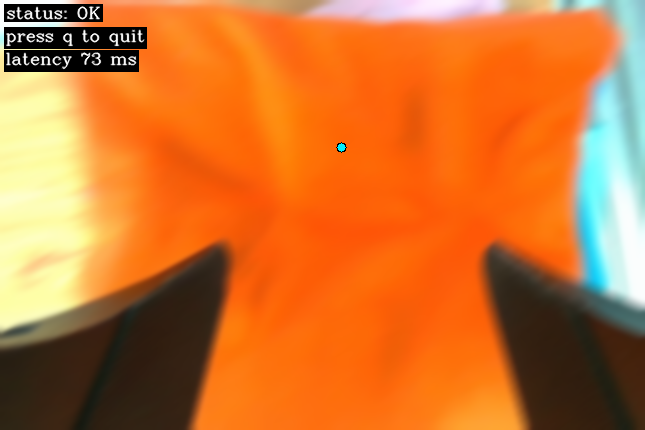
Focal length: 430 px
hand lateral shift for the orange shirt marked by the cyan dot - left by 1.1 cm
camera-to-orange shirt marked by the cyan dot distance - 25.9 cm
